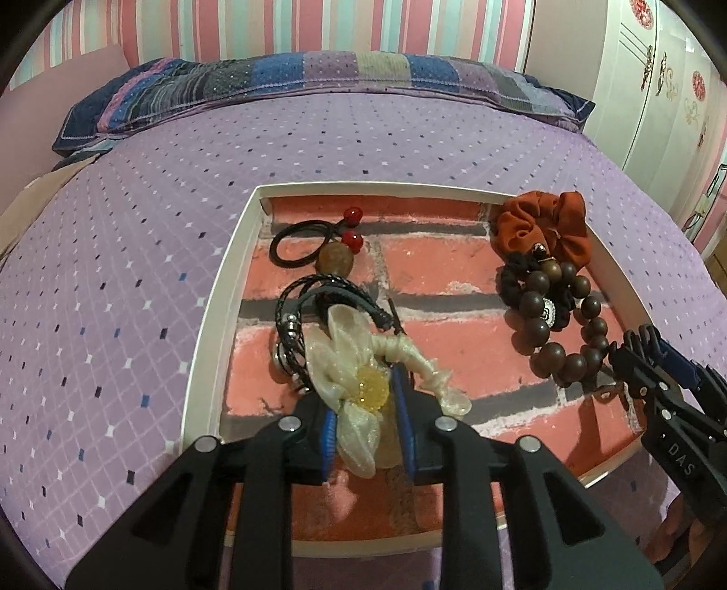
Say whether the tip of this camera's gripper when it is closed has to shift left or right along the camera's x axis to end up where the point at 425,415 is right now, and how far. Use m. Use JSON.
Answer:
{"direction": "right", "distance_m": 0.019}

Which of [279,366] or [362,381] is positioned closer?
[362,381]

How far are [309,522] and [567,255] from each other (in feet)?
0.860

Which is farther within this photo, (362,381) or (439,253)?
(439,253)

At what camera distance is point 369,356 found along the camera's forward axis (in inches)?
4.32

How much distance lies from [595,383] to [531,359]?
63 mm

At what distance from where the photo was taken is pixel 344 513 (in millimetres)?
101

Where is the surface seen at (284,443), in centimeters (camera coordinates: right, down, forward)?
(-2.2, 4.0, 6.7)

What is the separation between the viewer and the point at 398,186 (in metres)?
0.221

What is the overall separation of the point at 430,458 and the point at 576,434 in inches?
5.43

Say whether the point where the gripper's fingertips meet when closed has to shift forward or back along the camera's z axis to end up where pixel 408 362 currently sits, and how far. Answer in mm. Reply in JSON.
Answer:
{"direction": "back", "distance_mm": 18}

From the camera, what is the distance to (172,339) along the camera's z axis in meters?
0.153

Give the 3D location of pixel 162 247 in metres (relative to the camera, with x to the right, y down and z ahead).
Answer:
(-0.190, -0.048, 0.211)

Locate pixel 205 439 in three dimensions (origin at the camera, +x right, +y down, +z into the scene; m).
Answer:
(-0.045, 0.040, 0.062)

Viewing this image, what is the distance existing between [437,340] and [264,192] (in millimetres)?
178

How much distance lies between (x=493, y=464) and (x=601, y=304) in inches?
9.27

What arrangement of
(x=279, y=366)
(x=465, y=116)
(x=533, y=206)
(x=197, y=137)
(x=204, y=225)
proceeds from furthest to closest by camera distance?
(x=465, y=116) → (x=197, y=137) → (x=204, y=225) → (x=533, y=206) → (x=279, y=366)

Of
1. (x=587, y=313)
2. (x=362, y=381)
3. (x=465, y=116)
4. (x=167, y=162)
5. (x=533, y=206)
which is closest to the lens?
(x=362, y=381)

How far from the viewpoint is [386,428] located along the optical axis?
0.095m

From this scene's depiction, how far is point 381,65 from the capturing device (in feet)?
2.067

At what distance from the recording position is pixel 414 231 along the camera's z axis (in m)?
0.229

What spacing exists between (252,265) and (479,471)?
19.0 centimetres

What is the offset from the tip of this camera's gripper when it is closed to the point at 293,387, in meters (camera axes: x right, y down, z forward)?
(-0.038, 0.013, 0.010)

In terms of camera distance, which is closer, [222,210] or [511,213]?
[511,213]

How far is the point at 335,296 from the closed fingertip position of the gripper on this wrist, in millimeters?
46

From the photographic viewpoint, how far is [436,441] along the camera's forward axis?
0.229 ft

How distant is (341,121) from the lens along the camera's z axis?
431 millimetres
